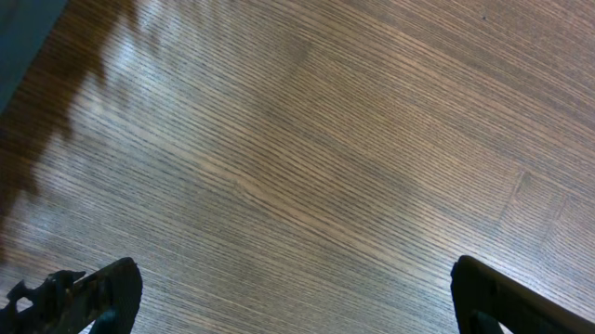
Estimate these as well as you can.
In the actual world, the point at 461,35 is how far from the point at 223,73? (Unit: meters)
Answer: The point at 461,35 and the point at 223,73 are 0.154 meters apart.
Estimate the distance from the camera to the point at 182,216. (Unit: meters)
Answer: From the viewpoint of this photo, the point at 182,216 is 0.172 meters away.
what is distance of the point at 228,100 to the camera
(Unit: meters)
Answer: The point at 228,100 lies at roughly 0.175 meters from the camera.
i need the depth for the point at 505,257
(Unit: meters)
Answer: From the lens, the point at 505,257 is about 0.199 meters away.
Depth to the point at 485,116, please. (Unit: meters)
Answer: The point at 485,116 lies at roughly 0.197 meters from the camera.
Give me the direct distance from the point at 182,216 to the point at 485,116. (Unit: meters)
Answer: The real-world distance between the point at 182,216 and the point at 485,116 is approximately 0.201 meters.
